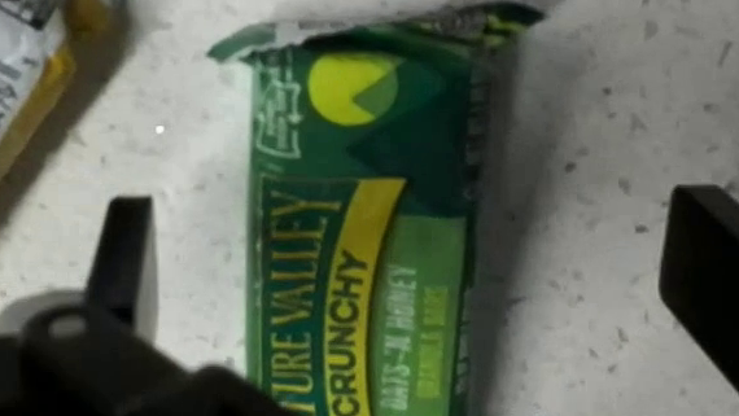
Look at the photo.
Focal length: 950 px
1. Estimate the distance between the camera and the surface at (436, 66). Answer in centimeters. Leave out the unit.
15.7
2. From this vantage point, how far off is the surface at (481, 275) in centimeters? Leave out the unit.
19.5
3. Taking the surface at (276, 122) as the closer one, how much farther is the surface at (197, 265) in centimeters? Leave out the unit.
3.3
